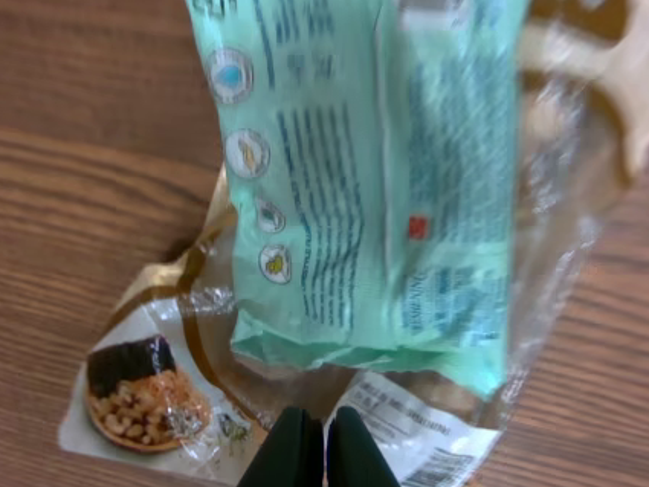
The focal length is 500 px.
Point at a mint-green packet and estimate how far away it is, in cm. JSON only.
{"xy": [361, 70], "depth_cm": 10.6}
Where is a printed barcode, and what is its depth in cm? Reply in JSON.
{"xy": [431, 472], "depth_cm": 15.0}
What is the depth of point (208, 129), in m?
0.17
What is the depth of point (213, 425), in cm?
15.8
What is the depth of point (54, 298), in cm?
19.5
